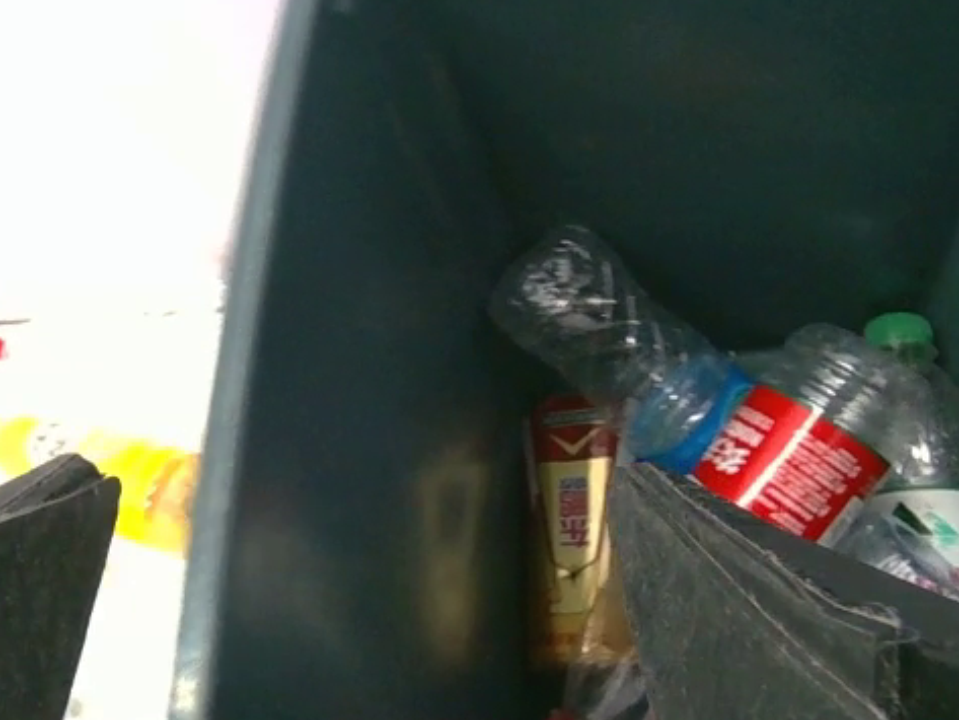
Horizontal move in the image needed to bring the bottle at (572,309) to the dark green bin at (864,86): right.
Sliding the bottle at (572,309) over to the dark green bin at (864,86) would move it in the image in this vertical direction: up.
